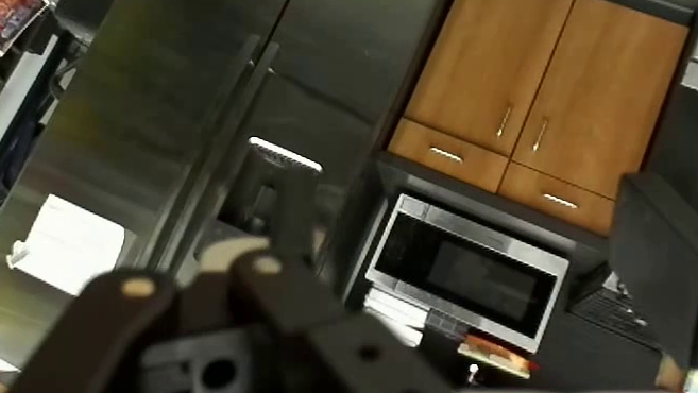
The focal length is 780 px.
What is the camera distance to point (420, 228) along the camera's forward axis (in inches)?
107.08

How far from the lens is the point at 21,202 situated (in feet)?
7.078

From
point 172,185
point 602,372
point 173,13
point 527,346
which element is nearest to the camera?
point 172,185

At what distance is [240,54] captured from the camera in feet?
7.217

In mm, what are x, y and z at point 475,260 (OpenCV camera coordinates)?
(425, 214, 2666)

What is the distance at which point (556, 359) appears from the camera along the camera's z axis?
316.5 centimetres

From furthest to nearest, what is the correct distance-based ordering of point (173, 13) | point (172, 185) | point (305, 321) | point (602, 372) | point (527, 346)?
point (602, 372) > point (527, 346) > point (173, 13) > point (172, 185) > point (305, 321)

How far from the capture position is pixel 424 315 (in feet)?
8.967

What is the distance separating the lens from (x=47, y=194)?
2.150m

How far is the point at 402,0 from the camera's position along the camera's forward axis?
89.21 inches

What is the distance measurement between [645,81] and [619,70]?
0.079m

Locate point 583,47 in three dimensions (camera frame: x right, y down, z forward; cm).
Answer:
(72.6, -46.4, 240.1)

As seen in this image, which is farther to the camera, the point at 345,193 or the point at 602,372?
the point at 602,372

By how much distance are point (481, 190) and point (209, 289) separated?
223.9cm

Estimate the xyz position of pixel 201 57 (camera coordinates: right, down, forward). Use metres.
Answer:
(-0.426, -0.400, 2.210)

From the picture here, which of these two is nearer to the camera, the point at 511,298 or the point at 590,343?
the point at 511,298

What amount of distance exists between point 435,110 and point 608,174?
54.0 centimetres

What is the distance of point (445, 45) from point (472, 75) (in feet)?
0.451

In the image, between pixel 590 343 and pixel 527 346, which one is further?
pixel 590 343

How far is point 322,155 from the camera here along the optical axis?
7.116 ft

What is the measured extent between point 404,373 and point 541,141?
2.323 meters

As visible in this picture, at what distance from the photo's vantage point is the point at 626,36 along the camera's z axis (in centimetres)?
238.8

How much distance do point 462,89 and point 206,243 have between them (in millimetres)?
924
